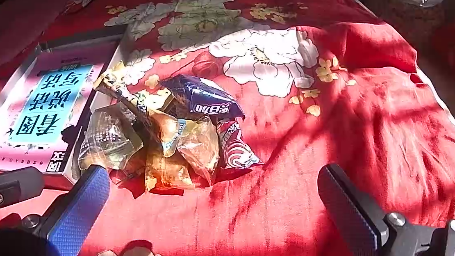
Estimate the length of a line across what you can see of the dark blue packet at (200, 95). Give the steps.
Actual size: about 7.3 cm
Opposite edges: (165, 87), (238, 105)
Size in the image = sqrt((238 - 165)^2 + (105 - 87)^2) = 75 px
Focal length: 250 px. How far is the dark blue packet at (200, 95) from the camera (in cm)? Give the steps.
Distance from the camera = focal length * actual size / size in the image = 250 * 7.3 / 75 = 24.3 cm
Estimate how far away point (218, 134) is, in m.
0.243
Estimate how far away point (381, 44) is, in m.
0.306
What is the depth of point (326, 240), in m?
0.168
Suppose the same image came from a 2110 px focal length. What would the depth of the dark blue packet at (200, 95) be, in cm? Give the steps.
Distance from the camera = focal length * actual size / size in the image = 2110 * 7.3 / 75 = 205.4 cm
